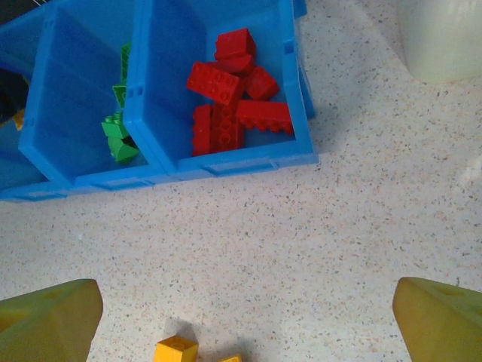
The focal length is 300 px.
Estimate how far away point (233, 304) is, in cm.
30.8
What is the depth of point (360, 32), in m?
0.322
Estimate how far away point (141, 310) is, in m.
0.348
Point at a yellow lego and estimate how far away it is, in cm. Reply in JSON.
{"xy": [177, 351], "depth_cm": 28.7}
